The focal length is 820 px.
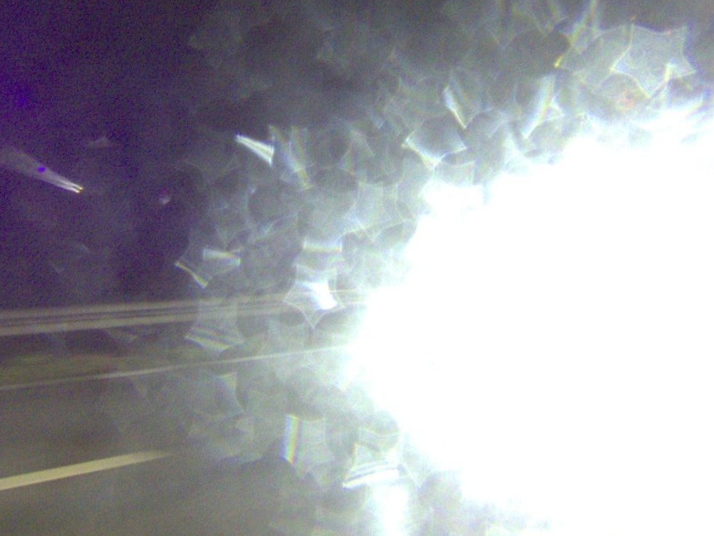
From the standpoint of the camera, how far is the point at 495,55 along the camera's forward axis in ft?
93.2

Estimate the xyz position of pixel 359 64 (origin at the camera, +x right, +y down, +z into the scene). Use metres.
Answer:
(0.06, -6.47, 27.26)

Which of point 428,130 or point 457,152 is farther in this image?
point 428,130

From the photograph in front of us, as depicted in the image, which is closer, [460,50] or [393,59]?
[460,50]

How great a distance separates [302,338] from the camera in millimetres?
12366

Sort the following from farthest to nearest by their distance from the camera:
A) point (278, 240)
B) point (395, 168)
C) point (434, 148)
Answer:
1. point (434, 148)
2. point (395, 168)
3. point (278, 240)

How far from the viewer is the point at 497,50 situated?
84.4 ft

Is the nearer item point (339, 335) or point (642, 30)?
point (339, 335)

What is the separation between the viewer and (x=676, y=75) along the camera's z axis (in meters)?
39.4

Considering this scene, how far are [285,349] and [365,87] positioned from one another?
56.1 feet

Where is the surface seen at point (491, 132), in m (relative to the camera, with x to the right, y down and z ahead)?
(4.01, -3.97, 25.89)

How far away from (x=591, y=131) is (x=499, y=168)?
7398 millimetres

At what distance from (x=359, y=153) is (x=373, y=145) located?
70 centimetres

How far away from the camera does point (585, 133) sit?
27750mm

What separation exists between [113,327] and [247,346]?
2.02 meters

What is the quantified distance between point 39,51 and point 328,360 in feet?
58.6

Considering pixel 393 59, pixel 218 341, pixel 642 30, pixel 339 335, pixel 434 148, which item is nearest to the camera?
pixel 218 341

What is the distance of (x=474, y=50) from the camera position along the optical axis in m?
27.0

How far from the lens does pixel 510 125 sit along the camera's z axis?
22685 millimetres

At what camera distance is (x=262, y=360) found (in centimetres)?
1150

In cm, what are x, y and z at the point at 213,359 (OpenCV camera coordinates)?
(-188, 116, 1072)

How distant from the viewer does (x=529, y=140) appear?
87.9 ft

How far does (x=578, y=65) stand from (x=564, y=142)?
2685 mm
